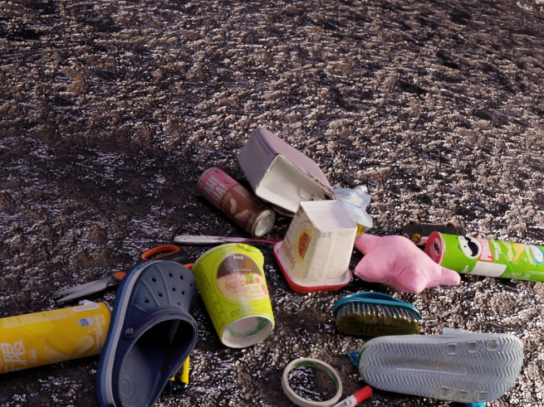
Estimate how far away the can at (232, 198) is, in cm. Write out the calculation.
Edge pixels: (201, 174), (272, 229)
Physical size parallel to the image plane ≈ 15.5 cm
Apparent size = sqrt((272 - 201)^2 + (229 - 174)^2) = 90 px
Focal length ≈ 760 px
Distance from the camera = focal length * physical size / apparent size = 760 * 15.5 / 90 = 130.9 cm
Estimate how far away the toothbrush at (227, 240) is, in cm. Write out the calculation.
Edge pixels: (172, 240), (281, 240)
Physical size parallel to the image plane ≈ 18.1 cm
Apparent size = 281 - 172 = 109 px
Distance from the camera = focal length * physical size / apparent size = 760 * 18.1 / 109 = 126.2 cm
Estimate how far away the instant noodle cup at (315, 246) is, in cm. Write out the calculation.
Edge pixels: (313, 200), (313, 292)
Physical size parallel to the image plane ≈ 14.9 cm
Apparent size = 292 - 200 = 92 px
Distance from the camera = focal length * physical size / apparent size = 760 * 14.9 / 92 = 123.1 cm
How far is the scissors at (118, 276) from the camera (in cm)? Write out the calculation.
Edge pixels: (58, 292), (185, 251)
Physical size parallel to the image plane ≈ 19.9 cm
Apparent size = sqrt((185 - 58)^2 + (292 - 251)^2) = 133 px
Distance from the camera = focal length * physical size / apparent size = 760 * 19.9 / 133 = 113.7 cm
